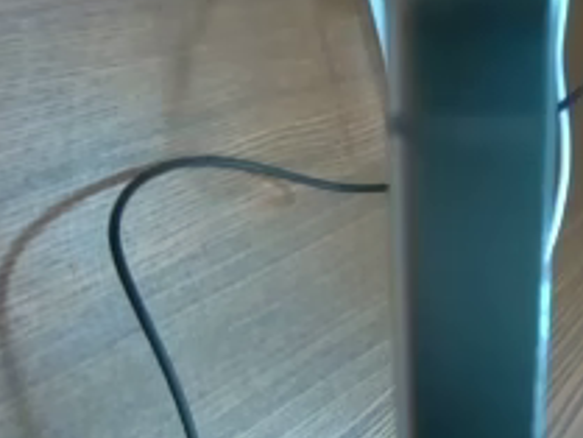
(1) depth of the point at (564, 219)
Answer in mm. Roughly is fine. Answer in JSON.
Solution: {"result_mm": 687}
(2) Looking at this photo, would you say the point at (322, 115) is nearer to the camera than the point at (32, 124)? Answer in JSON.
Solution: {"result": false}
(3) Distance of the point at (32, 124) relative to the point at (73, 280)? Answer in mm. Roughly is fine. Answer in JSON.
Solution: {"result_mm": 58}
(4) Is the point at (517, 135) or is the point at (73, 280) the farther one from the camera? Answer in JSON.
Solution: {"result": "point at (73, 280)"}
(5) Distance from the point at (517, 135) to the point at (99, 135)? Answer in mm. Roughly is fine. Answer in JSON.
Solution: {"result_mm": 340}
